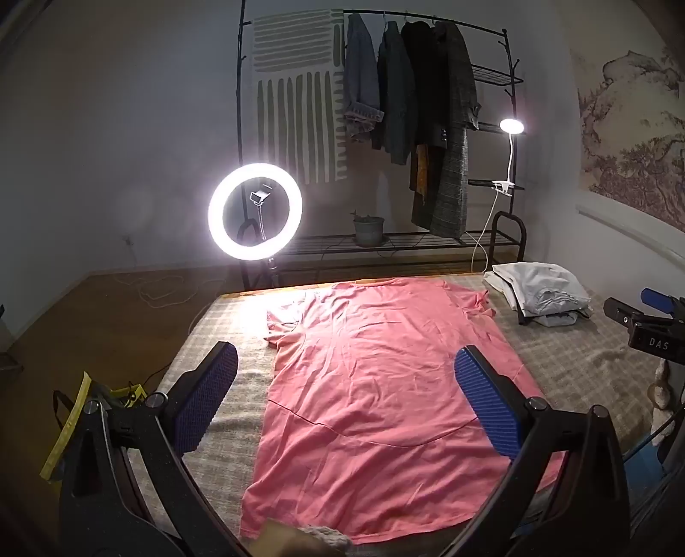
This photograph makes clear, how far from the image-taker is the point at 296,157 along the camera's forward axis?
1086mm

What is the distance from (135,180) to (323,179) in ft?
4.706

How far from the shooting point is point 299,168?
110.5 centimetres

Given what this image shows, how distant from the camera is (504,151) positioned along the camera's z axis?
1395 millimetres

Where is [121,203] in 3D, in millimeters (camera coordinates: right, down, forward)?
(-1682, -519, 1422)

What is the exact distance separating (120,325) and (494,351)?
1.609 meters

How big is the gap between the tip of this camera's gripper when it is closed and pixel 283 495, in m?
0.261

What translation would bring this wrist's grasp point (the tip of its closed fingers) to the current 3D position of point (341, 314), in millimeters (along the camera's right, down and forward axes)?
(-3, 62, 459)

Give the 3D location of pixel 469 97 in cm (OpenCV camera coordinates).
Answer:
(50.2, -68.7, 78.3)

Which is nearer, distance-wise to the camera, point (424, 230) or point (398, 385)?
point (398, 385)

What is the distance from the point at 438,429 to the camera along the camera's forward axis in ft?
0.968

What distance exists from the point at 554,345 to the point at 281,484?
55.5cm

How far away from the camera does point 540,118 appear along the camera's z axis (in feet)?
3.658

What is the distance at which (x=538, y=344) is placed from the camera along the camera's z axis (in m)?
0.417

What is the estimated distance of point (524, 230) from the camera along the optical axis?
1.138 m

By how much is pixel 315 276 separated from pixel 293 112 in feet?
2.838

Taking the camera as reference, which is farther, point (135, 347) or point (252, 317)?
point (135, 347)

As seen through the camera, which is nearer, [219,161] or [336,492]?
[336,492]

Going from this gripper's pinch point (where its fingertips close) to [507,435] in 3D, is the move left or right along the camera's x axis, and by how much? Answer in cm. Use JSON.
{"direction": "right", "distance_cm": 5.4}

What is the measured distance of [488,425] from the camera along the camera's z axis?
7.4 cm

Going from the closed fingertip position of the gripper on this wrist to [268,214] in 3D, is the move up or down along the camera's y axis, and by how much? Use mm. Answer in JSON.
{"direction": "up", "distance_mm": 186}

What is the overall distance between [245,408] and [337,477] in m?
0.191

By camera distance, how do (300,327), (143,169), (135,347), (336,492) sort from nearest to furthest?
(336,492)
(300,327)
(135,347)
(143,169)

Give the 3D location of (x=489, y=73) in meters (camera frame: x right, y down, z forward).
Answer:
(0.739, -1.000, 0.889)

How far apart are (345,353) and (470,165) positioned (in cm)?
153.6

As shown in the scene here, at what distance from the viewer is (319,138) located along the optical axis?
3.461 feet

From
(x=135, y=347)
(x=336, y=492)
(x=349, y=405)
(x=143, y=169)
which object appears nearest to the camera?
(x=336, y=492)
